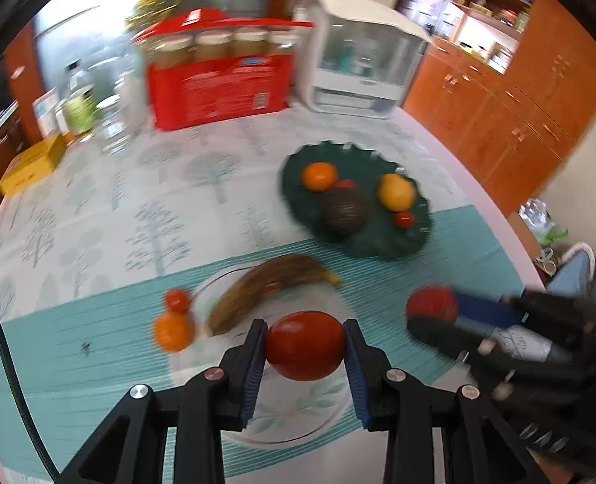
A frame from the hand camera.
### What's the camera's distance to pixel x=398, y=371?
7.5 centimetres.

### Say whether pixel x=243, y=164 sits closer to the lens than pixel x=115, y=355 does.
No.

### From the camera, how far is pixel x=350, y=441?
19.4 centimetres.

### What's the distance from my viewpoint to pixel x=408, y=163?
48.7 centimetres.

